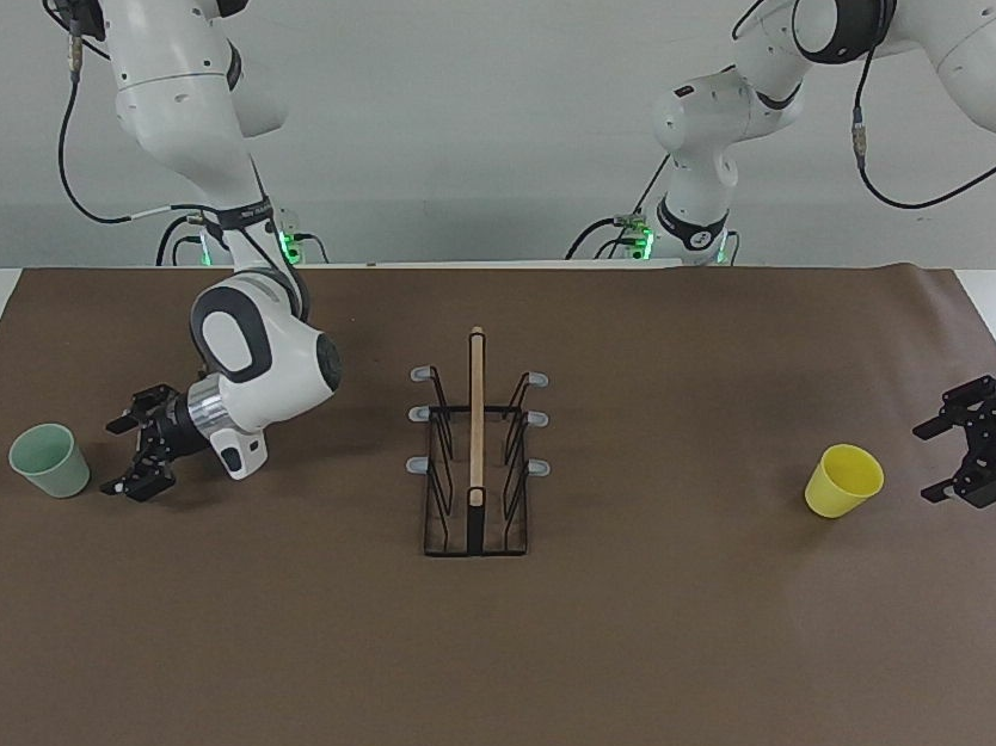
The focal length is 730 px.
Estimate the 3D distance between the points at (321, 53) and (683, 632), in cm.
135.8
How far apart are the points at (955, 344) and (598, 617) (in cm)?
76.5
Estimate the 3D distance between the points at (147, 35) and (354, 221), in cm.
123.7
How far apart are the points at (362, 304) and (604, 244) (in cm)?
54.4
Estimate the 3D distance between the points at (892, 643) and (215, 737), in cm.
79.8
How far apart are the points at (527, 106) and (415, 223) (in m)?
0.44
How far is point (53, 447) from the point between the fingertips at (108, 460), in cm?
8.5
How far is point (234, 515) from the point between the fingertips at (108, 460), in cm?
17.6
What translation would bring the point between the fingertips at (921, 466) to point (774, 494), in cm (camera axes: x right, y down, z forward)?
-11.6, 5.0, 13.7
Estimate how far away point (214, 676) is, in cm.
85.0
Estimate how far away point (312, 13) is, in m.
1.50
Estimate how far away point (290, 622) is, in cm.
88.6
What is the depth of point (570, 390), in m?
1.10
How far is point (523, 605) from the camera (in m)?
0.90
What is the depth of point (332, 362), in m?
0.86
